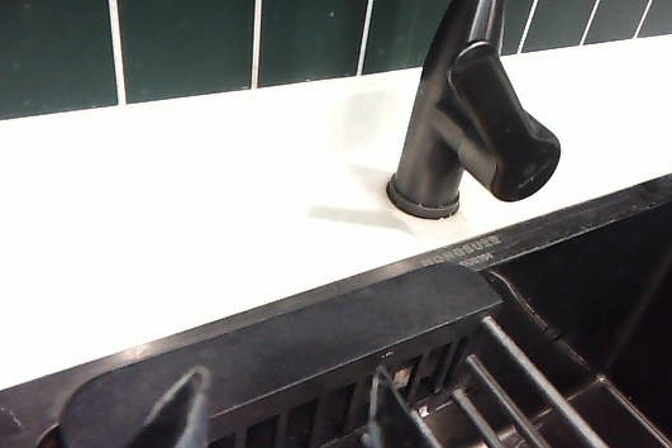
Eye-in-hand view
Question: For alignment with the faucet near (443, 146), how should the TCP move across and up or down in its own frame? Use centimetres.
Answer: Shift 6.3 cm right and 7.1 cm down.

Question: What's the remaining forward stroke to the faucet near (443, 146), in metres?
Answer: Roughly 0.228 m.

